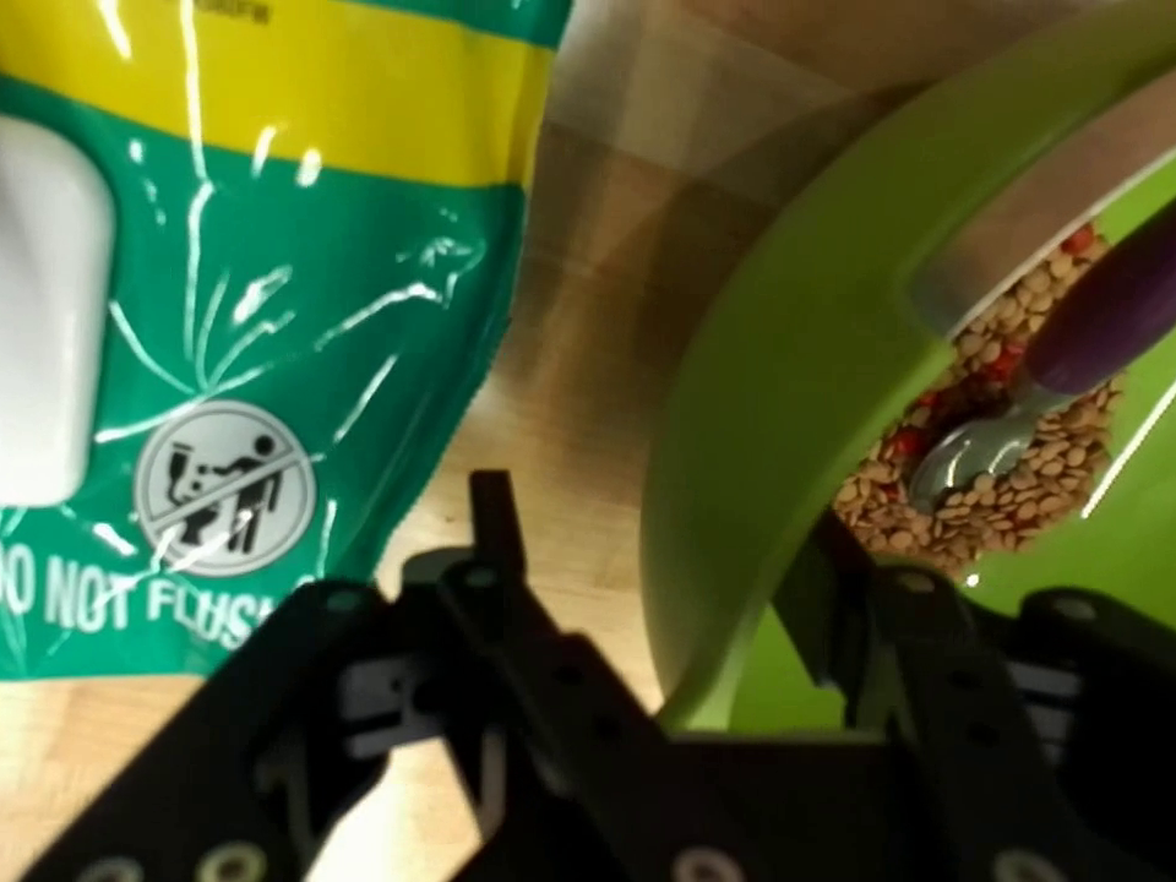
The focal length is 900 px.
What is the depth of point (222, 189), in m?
0.12
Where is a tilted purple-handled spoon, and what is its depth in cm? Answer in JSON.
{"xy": [1142, 293], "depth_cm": 13.7}
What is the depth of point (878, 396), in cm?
11.0
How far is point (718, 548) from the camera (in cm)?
13.1
